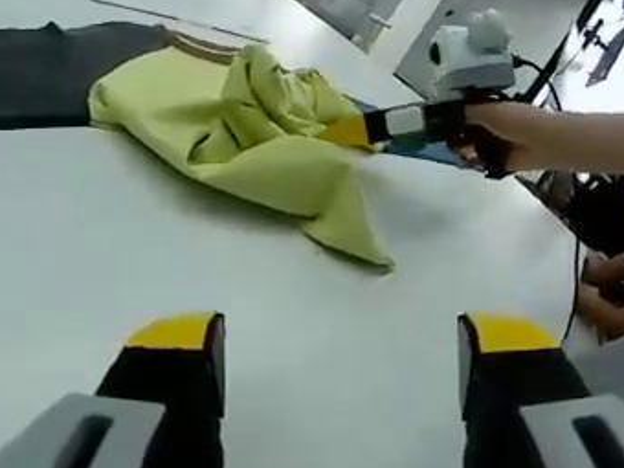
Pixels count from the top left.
distant one of the spot at (305, 316), the yellow shirt at (237, 127): yellow shirt at (237, 127)
distant one of the spot at (307, 156), the spot at (246, 421): spot at (307, 156)
the spot at (613, 270) depth (centimetres): 81.9
the spot at (604, 158) camera distance (centimetres): 26.7
viewer distance to the spot at (268, 22) (centimetres): 63.8
